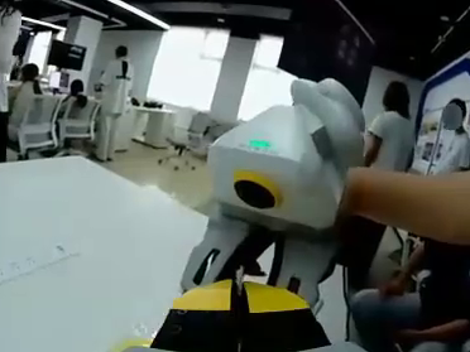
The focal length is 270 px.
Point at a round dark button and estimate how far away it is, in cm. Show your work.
Pixel: (252, 193)
Opposite edges: (234, 184), (275, 205)
Size in pixels = sqrt((275 - 234)^2 + (205 - 184)^2) = 46 px
Actual size: about 2.2 cm
Distance = focal length * actual size / size in pixels = 270 * 2.2 / 46 = 12.9 cm
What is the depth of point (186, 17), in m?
4.877
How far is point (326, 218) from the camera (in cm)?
13.0
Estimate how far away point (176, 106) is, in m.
5.281
